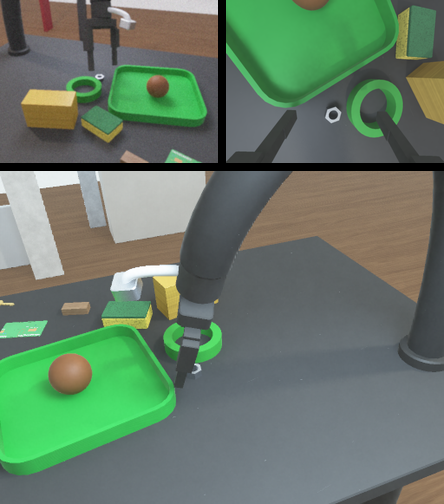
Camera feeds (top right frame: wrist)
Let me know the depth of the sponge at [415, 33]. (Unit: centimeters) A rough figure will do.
approximately 19 centimeters
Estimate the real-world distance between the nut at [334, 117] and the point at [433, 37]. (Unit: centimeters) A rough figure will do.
approximately 24 centimeters
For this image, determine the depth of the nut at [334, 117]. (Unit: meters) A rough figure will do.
approximately 0.19 meters
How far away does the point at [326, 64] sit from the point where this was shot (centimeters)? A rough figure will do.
approximately 18 centimeters
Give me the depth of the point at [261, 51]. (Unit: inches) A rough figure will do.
approximately 6 inches
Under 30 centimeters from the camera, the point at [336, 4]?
yes
